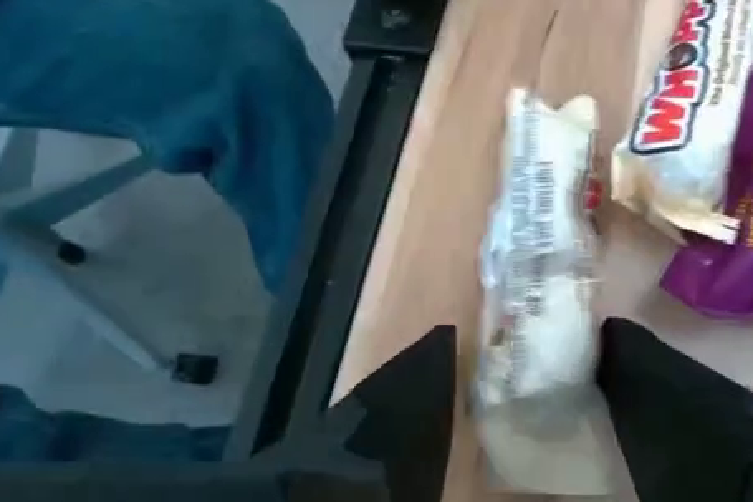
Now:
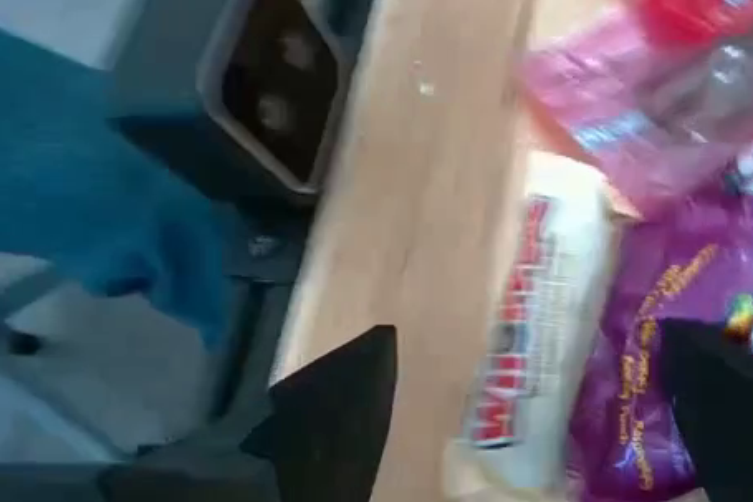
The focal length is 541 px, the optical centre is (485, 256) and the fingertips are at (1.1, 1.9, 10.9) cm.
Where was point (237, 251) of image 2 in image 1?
[368, 26]
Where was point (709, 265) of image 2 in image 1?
out of view
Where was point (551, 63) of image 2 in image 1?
out of view
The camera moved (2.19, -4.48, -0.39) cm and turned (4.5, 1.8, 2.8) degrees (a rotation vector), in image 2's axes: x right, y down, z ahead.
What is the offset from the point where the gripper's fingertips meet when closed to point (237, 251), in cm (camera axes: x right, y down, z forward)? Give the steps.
In image 1: (368, 26)
Lens distortion: small
Corrected for the turn = (368, 26) rotated by (-4.5, -1.8, -2.8) degrees = (344, 79)
Parallax in y = 79 - 251 = -172 px
Pixels from centre = 79 - 256 = -177 px
Depth = (focal length * move down - pixels from centre * move ahead) / parallax = (541 * (-4.48) - (-177) * (-0.39)) / (-172) = (-2423.68 - 69.03) / (-172) = -2492.71 / (-172) = 14.5 cm
Right of the camera = (x - centre x) * depth / focal length = (237 - 485) * 14.5 / 541 = -6.6 cm
Down from the camera = (y - centre y) * depth / focal length = (251 - 256) * 14.5 / 541 = -0.1 cm
From the fingertips = (right, down, depth) - fingertips = (-6.6, -0.1, 14.5) - (1.1, 1.9, 10.9) = (-7.7, -2.0, 3.6) cm
Would the fingertips close on that exact spot? no
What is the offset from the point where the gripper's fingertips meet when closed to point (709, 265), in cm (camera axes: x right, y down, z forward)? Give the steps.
In image 1: out of view, so can't triangulate
Depth by eye ~ 12.1 cm
Right of the camera = (x - centre x) * depth / focal length = (709 - 485) * 12.1 / 541 = 5.0 cm
Down from the camera = (y - centre y) * depth / focal length = (265 - 256) * 12.1 / 541 = 0.2 cm
From the fingertips = (right, down, depth) - fingertips = (5.0, 0.2, 12.1) - (1.1, 1.9, 10.9) = (3.9, -1.7, 1.2) cm
Would the fingertips close on that exact spot? no
